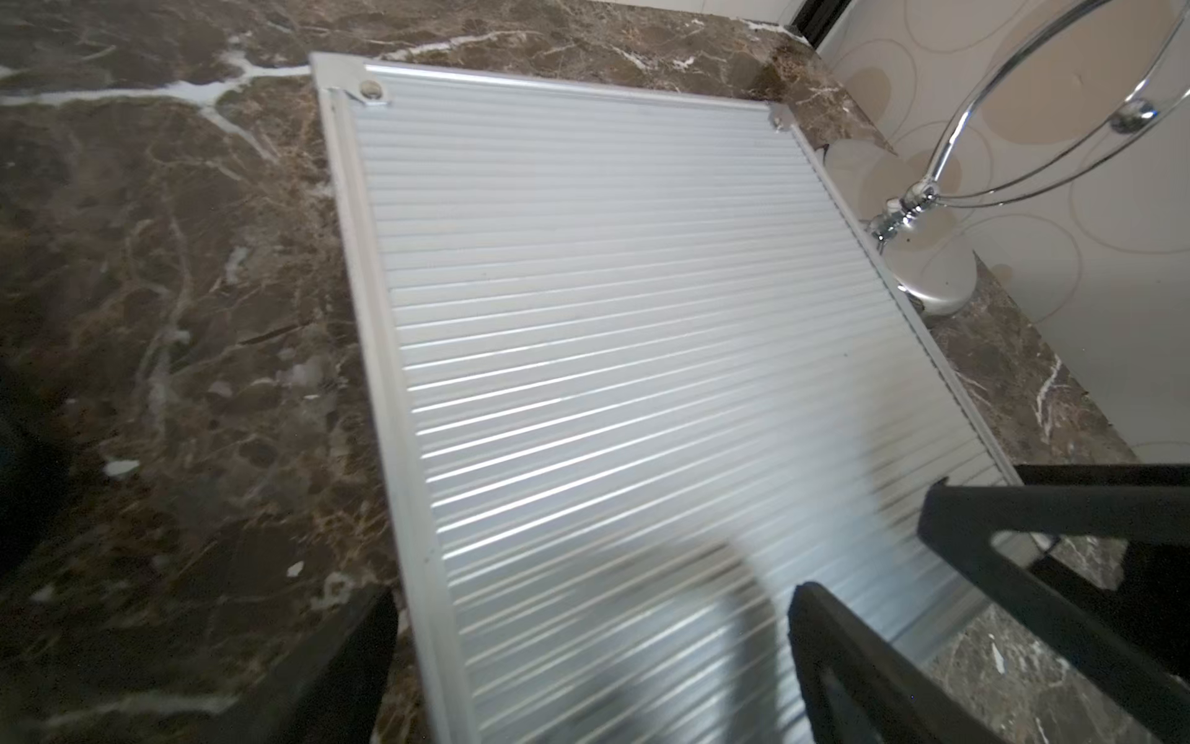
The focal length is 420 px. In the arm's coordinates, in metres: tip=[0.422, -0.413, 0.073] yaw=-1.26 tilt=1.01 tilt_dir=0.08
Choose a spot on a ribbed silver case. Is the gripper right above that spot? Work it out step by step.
Ribbed silver case: pixel (612, 321)
Spot straight below the gripper: (590, 607)
Offset right in the picture ≈ 0.004 m
Offset up in the picture ≈ 0.068 m
Picture right, in the arm's axes = (cos(yaw), sin(yaw)) = (cos(-1.26), sin(-1.26)) = (0.306, -0.952)
Picture up, in the arm's axes = (-sin(yaw), cos(yaw)) = (0.952, 0.306)
Move = offset right · picture right + offset up · picture up = 0.004 · (0.306, -0.952) + 0.068 · (0.952, 0.306) = (0.066, 0.017) m
Target = tip + move = (0.422, -0.413) + (0.066, 0.017) = (0.488, -0.396) m
Distance to move = √(0.066² + 0.017²) = 0.068 m
Lined up (within 0.02 m)? 0.068 ≥ 0.02, so no
